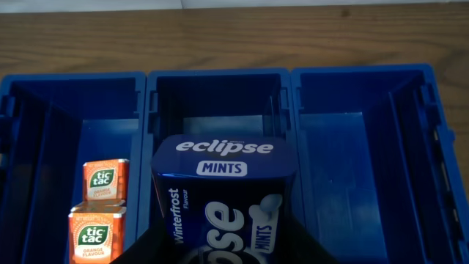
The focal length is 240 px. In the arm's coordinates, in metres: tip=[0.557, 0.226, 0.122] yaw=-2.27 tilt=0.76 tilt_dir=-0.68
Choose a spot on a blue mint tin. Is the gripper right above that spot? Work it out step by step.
Blue mint tin: at (223, 198)
Where the gripper would land: (233, 208)
Offset right in the image ≈ -0.002 m
Offset up in the image ≈ 0.004 m
Image right, in the arm's axes = (cos(yaw), sin(yaw)) = (cos(-2.27), sin(-2.27)) = (-0.644, -0.765)
Image up, in the arm's axes = (-sin(yaw), cos(yaw)) = (0.765, -0.644)
Move = offset right * image right + offset up * image up = -0.002 * (-0.644, -0.765) + 0.004 * (0.765, -0.644) = (0.004, -0.001) m
New position = tip + move = (0.557, 0.226) + (0.004, -0.001) = (0.561, 0.225) m
Distance to move = sqrt(0.004^2 + (-0.001)^2) = 0.004 m
Lined up (within 0.02 m)? 0.004 < 0.02, so yes
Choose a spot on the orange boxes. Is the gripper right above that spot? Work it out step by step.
Orange boxes: at (103, 195)
Where the gripper would land: (233, 208)
Offset right in the image ≈ -0.112 m
Offset up in the image ≈ 0.004 m
Image right, in the arm's axes = (cos(yaw), sin(yaw)) = (cos(-2.27), sin(-2.27)) = (-0.644, -0.765)
Image up, in the arm's axes = (-sin(yaw), cos(yaw)) = (0.765, -0.644)
Move = offset right * image right + offset up * image up = -0.112 * (-0.644, -0.765) + 0.004 * (0.765, -0.644) = (0.075, 0.083) m
New position = tip + move = (0.557, 0.226) + (0.075, 0.083) = (0.632, 0.309) m
Distance to move = sqrt(0.075^2 + 0.083^2) = 0.112 m
Lined up (within 0.02 m)? 0.112 >= 0.02, so no
